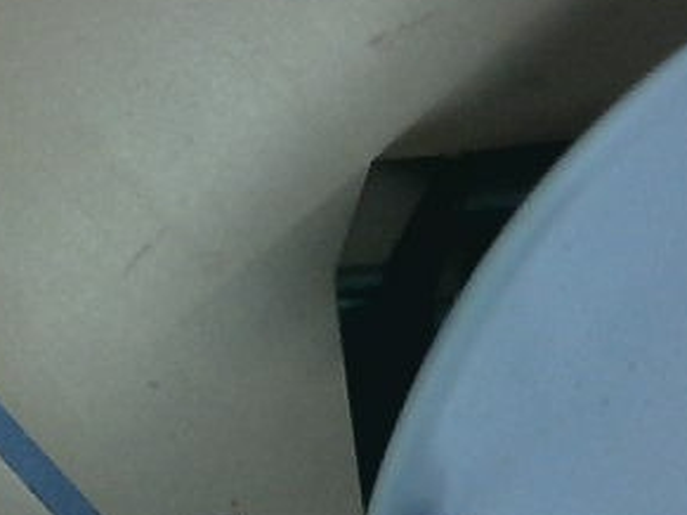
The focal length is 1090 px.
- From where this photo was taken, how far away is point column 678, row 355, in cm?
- 17.7 cm.
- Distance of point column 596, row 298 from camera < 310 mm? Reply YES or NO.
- YES.
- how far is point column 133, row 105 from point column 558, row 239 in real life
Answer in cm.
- 10.7 cm.
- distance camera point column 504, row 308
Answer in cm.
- 16.0 cm.
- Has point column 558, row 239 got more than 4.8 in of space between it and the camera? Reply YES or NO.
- YES.
